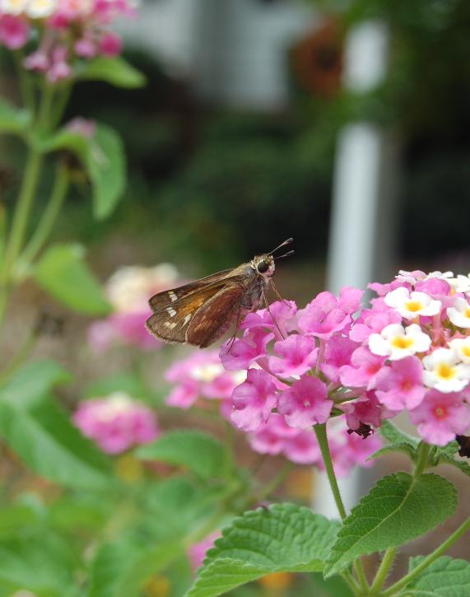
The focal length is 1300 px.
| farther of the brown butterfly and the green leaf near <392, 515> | the brown butterfly |
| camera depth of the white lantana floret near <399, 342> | 0.158 metres |
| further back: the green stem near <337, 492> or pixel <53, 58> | pixel <53, 58> |
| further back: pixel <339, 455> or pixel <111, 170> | pixel <111, 170> |
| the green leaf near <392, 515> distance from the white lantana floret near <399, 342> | 0.022 metres |
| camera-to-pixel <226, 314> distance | 0.191 metres |
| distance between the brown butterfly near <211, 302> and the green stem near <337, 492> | 0.037 metres |
